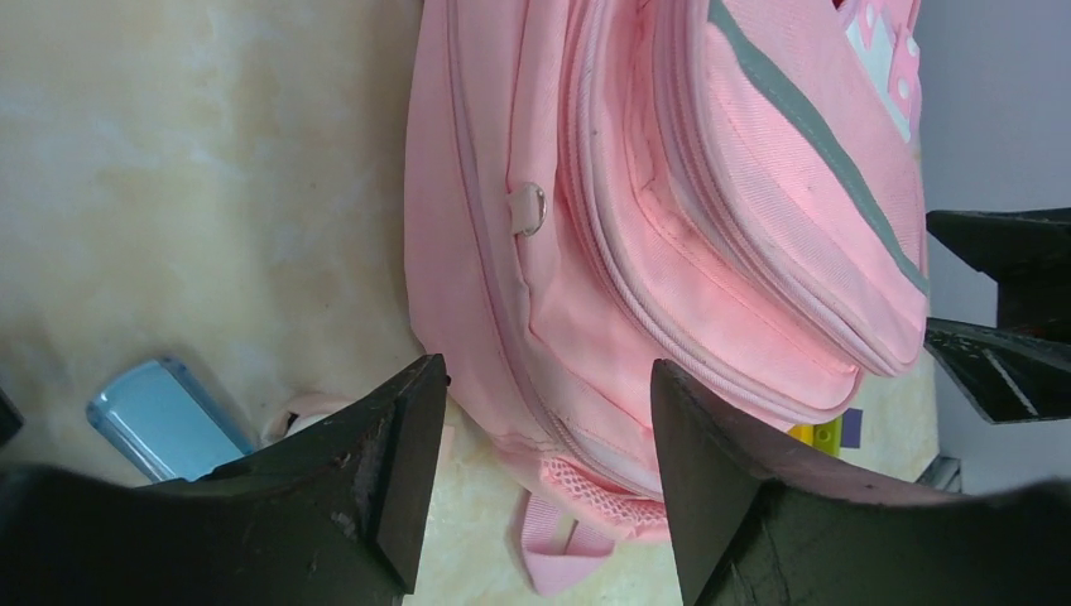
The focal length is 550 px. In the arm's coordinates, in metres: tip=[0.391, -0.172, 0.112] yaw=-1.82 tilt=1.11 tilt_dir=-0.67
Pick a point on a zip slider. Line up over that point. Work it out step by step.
Zip slider: at (526, 201)
Going straight down, the gripper lands at: (399, 365)
Gap right in the image ≈ -0.006 m (as if seen from straight overhead; perspective puts the point's pixel right of the landing spot)
Gap up in the image ≈ 0.048 m
Image right, in the arm's axes = (cos(yaw), sin(yaw)) = (cos(-1.82), sin(-1.82)) = (-0.247, -0.969)
Image up, in the arm's axes = (-sin(yaw), cos(yaw)) = (0.969, -0.247)
Move = gap right × image right + gap up × image up = -0.006 × (-0.247, -0.969) + 0.048 × (0.969, -0.247) = (0.048, -0.006) m
Target = tip + move = (0.391, -0.172) + (0.048, -0.006) = (0.439, -0.178) m
Distance to move = √(0.048² + (-0.006)²) = 0.048 m
Already lined up (within 0.02 m)? 0.048 ≥ 0.02, so no
